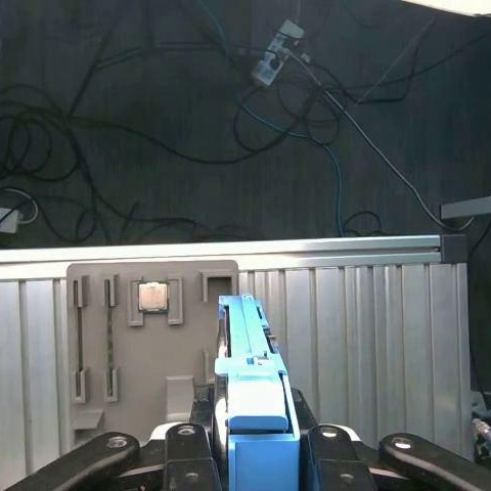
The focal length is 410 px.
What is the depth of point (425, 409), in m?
0.535
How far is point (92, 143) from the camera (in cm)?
129.8
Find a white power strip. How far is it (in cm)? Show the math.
Position in the image: (264, 74)
Edge pixels: (258, 83), (296, 25)
Span in pixels = sqrt((296 - 258)^2 + (83 - 25)^2) = 69 px
True span: about 24.2 cm
Depth = focal length * true span / span in pixels = 410 * 24.2 / 69 = 143.8 cm
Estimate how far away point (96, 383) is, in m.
0.480
